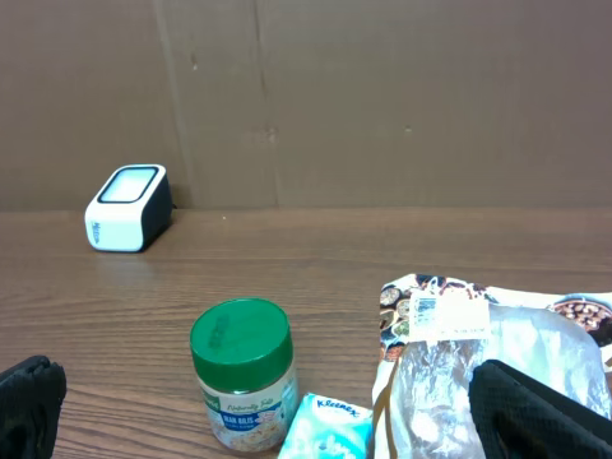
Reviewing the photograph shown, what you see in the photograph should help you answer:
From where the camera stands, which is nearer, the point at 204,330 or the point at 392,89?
the point at 204,330

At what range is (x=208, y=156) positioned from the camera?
2.099ft

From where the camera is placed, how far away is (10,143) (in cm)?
69.8

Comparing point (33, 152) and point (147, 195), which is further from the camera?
point (33, 152)

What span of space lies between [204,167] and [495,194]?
16.99 inches

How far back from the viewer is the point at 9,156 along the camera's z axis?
712 millimetres

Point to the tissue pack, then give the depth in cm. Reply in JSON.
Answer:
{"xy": [324, 431], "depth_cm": 26.0}

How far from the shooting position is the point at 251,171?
0.640 m

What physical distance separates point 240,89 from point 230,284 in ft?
0.938

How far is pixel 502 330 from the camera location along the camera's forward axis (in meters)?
0.252

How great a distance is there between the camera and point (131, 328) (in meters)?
0.408

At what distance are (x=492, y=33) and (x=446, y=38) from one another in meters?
0.051

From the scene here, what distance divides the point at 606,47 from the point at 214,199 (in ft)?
1.802

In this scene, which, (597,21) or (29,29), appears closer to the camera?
(597,21)

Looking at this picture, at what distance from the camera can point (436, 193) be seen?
23.97 inches

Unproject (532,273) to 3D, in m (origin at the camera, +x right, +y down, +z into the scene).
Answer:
(0.236, 0.046, 0.450)

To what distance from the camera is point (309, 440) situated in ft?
0.842

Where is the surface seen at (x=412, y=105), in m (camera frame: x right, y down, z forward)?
(0.140, -0.165, 0.557)
